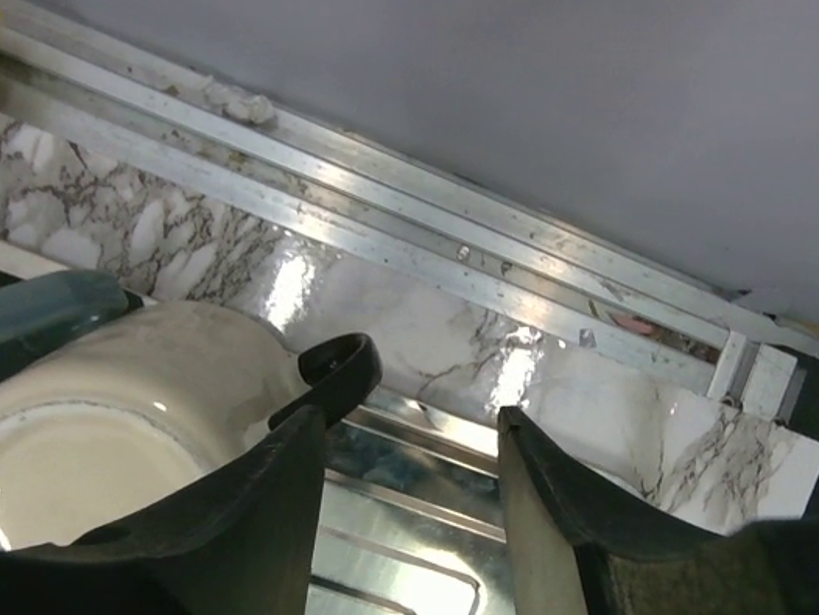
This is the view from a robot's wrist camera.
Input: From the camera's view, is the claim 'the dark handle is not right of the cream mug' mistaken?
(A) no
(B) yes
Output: B
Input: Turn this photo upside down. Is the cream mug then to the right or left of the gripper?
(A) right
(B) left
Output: A
